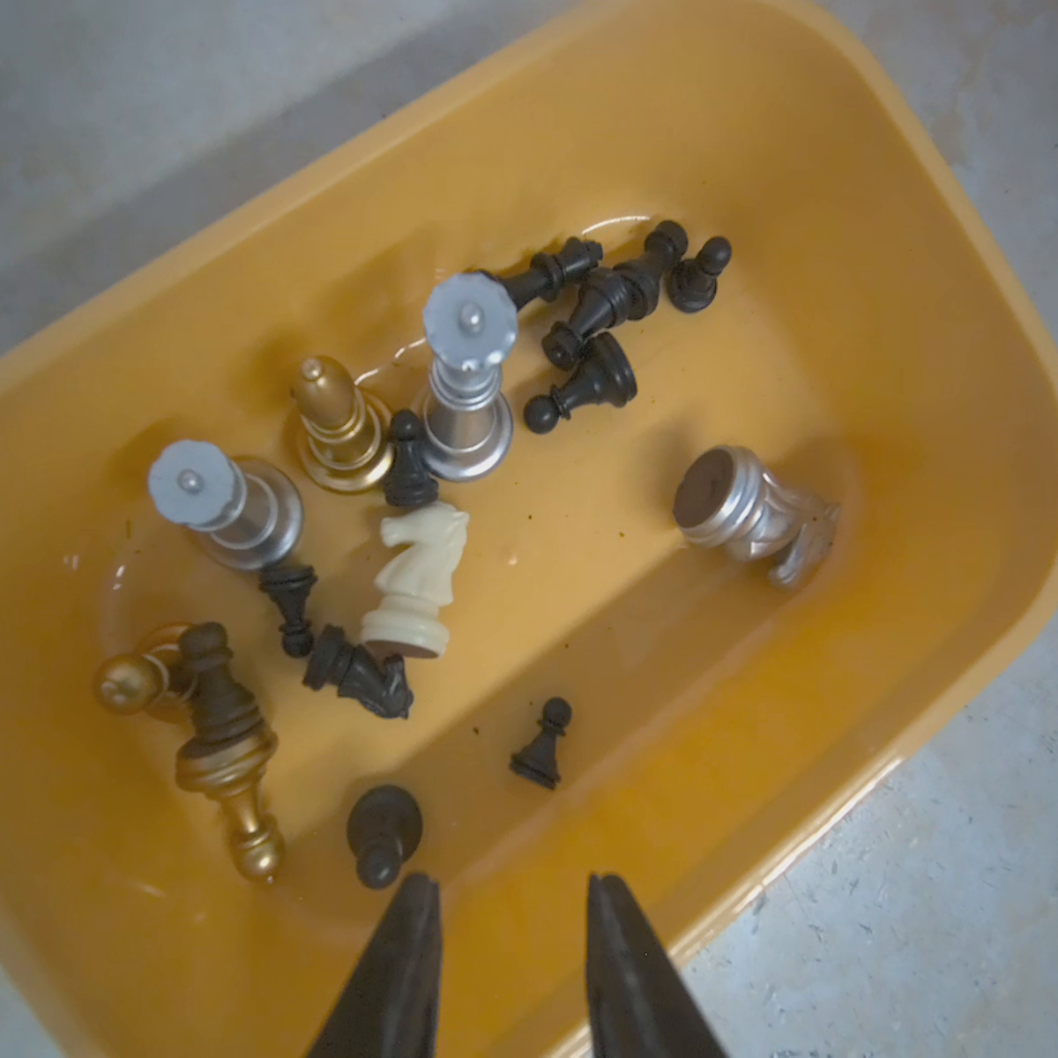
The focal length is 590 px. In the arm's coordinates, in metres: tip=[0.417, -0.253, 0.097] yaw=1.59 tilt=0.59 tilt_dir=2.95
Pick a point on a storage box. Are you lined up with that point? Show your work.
Storage box: pixel (911, 276)
Spot straight below the gripper: (455, 769)
Gap right in the picture ~ 0.109 m
Gap up in the picture ~ 0.119 m
Picture right, in the arm's axes = (cos(yaw), sin(yaw)) = (cos(1.59), sin(1.59)) = (-0.019, 1.000)
Picture up, in the arm's axes = (-sin(yaw), cos(yaw)) = (-1.000, -0.019)
Move = gap right * picture right + gap up * picture up = 0.109 * (-0.019, 1.000) + 0.119 * (-1.000, -0.019) = (-0.121, 0.107) m
New position = tip + move = (0.417, -0.253) + (-0.121, 0.107) = (0.296, -0.146) m
Length of the move = sqrt((-0.121)**2 + 0.107**2) = 0.162 m
Lined up (within 0.02 m)? 0.162 >= 0.02, so no
